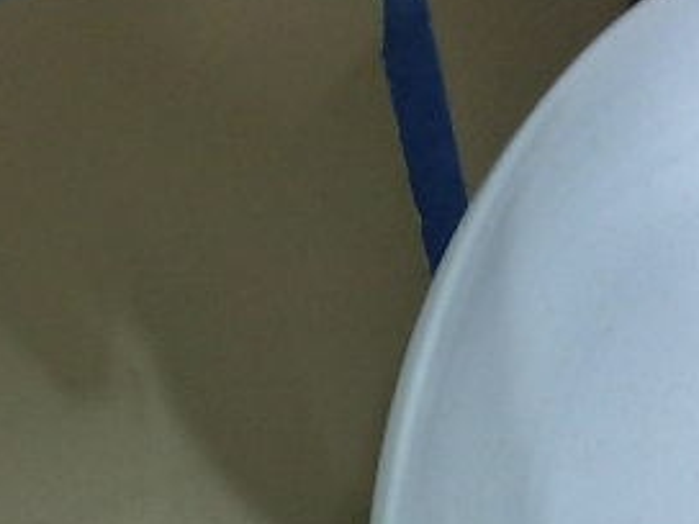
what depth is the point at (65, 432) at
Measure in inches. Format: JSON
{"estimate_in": 7.4}

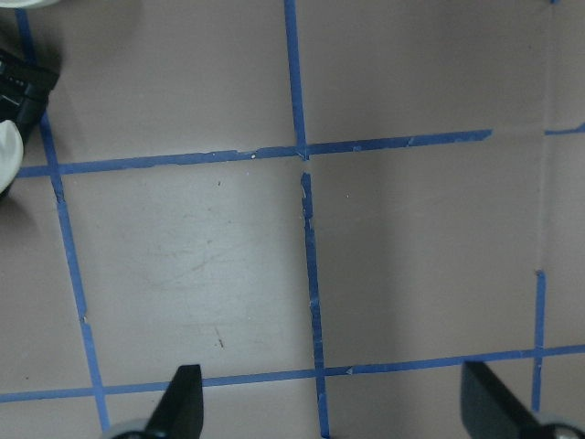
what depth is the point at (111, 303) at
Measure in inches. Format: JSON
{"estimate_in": 17.3}

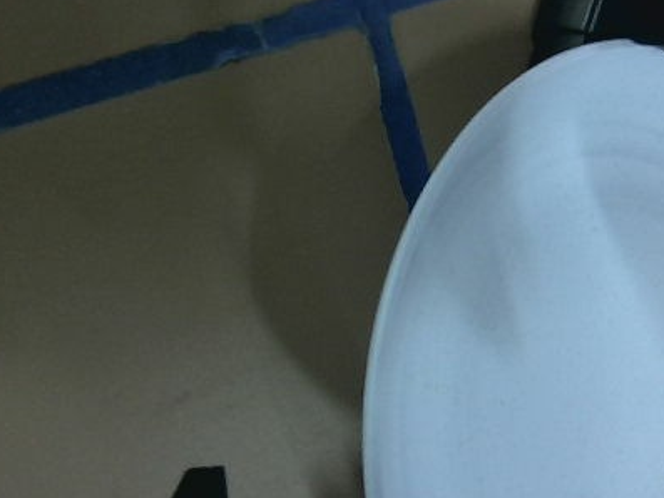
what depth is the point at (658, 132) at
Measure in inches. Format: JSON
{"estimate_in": 8.2}

